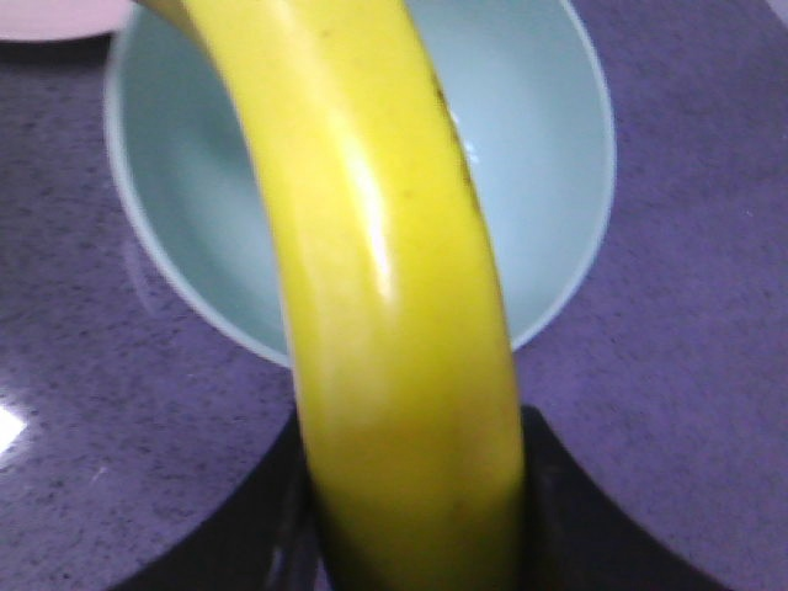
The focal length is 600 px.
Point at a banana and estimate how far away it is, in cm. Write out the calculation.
Location: (406, 388)
Edge pixels: (284, 310), (489, 243)
Apparent size = sqrt((489 - 284)^2 + (310 - 243)^2) = 216 px
Real size ≈ 3.0 cm
Depth = focal length * real size / apparent size = 600 * 3.0 / 216 = 8.3 cm
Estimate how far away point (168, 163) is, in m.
0.23
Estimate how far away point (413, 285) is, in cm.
7.6
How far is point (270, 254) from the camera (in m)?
0.27
